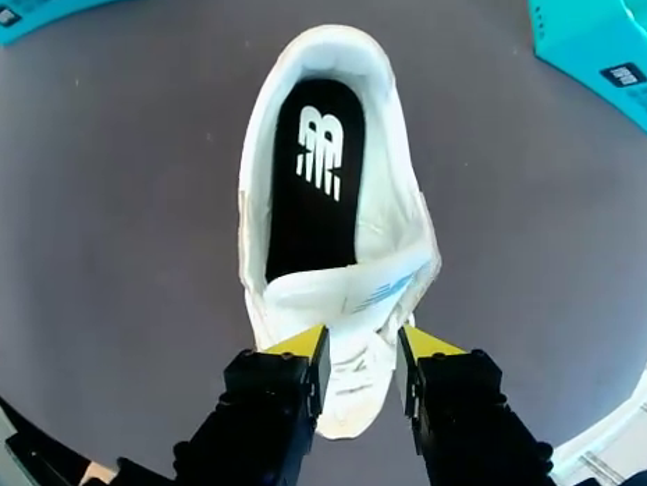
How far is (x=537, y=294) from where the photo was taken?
0.262 metres

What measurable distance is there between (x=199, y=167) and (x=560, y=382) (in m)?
0.532

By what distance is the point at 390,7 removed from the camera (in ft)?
0.654

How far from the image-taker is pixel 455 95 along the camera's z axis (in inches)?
8.61

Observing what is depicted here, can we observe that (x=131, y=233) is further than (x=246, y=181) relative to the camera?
Yes

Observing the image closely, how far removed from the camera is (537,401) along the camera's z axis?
0.298 meters

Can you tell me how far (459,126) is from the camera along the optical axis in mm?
224

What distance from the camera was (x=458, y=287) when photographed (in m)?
0.250

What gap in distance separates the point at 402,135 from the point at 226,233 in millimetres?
155

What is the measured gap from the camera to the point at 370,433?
274 mm

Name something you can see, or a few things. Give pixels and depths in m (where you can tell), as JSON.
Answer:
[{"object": "black insole", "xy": [315, 174], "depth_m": 0.183}, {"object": "shoe", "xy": [390, 226]}]

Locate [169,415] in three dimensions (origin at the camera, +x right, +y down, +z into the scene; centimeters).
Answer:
(-18.0, 19.5, 25.5)

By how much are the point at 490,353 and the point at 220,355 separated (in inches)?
10.89

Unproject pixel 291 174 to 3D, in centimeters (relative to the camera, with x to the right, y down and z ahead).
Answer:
(-2.1, -4.3, 18.1)

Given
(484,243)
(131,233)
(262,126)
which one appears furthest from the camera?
(484,243)

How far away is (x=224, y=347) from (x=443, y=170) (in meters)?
0.248

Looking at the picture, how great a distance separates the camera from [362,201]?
18.5 cm

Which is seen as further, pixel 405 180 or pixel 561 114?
pixel 561 114
